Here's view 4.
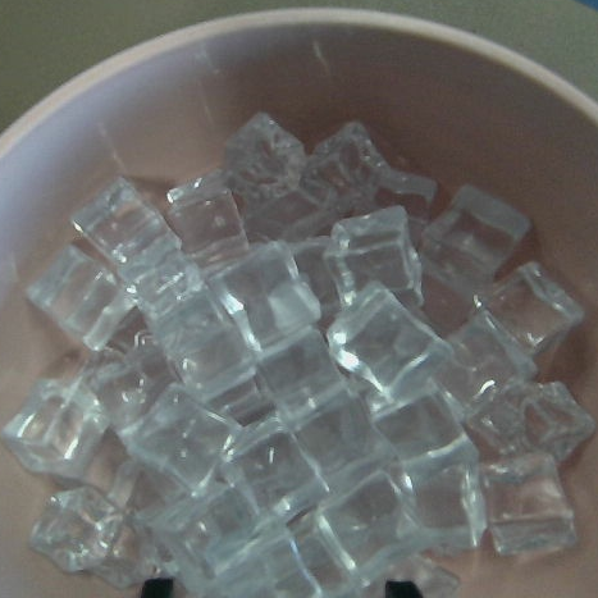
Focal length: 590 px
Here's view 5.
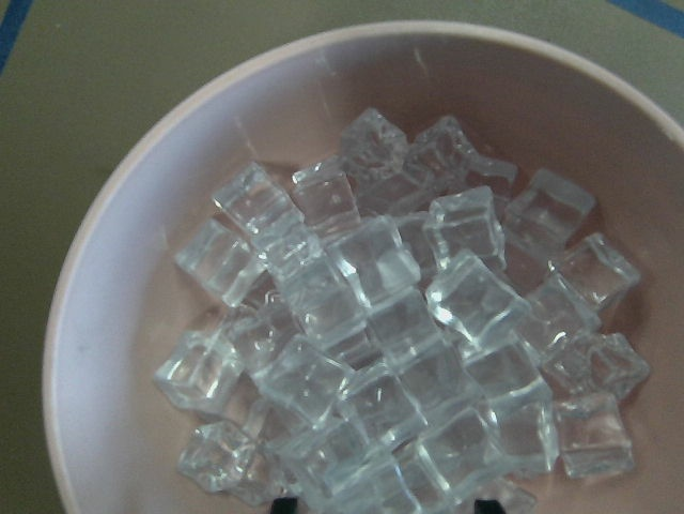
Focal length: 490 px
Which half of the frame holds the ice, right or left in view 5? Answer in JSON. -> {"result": "right"}
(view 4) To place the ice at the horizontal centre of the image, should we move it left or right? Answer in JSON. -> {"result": "left"}
